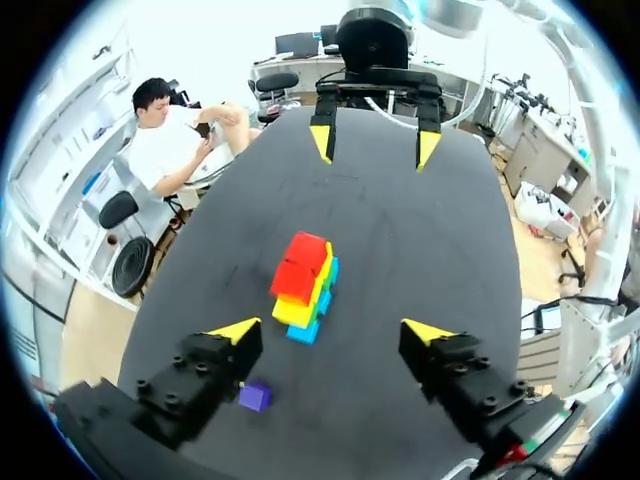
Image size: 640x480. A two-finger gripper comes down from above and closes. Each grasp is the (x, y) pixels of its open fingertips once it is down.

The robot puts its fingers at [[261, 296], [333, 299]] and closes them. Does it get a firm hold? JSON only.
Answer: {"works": true}

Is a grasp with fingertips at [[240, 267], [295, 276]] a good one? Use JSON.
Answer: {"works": false, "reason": "finger_hits_object"}

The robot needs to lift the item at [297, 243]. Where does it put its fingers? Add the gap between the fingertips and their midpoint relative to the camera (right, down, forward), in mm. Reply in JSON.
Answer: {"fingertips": [[270, 265], [340, 295]], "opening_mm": 83, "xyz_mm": [-27, 36, 212]}

